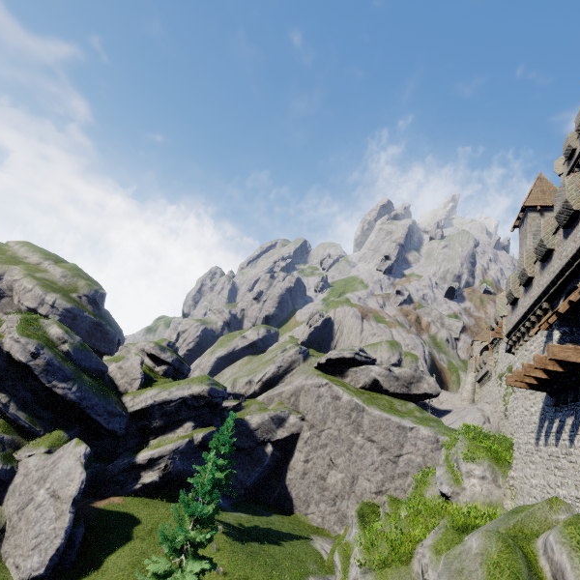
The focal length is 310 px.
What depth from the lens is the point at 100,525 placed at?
26772 millimetres

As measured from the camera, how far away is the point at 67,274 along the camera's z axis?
59.1m

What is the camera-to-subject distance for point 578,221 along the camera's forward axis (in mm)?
13200

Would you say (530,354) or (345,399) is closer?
(530,354)

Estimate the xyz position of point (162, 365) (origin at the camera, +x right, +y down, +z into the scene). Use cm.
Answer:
(-1861, 1121, 4458)

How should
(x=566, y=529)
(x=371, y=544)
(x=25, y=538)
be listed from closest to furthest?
(x=566, y=529), (x=371, y=544), (x=25, y=538)

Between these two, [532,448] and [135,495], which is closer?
[532,448]

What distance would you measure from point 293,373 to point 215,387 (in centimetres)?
2463

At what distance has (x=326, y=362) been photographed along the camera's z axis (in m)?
49.7

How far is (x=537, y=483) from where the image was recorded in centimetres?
1538

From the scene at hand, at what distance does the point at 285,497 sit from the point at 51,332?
35877 mm

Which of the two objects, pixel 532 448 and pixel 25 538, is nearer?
pixel 532 448

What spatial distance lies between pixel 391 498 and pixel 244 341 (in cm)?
5020

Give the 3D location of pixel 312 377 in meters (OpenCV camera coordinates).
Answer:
(3.47, 13.82, 48.18)

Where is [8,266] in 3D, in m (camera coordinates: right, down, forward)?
(-49.13, -3.95, 52.92)

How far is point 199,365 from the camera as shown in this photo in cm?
7212

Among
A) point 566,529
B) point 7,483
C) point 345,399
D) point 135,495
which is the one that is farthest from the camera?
point 345,399

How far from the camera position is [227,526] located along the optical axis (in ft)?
101

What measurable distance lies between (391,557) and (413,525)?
101 inches

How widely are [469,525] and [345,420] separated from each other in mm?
26005

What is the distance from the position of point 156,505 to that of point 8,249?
6022cm

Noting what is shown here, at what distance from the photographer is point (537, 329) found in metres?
16.4

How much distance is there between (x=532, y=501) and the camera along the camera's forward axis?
15828 millimetres
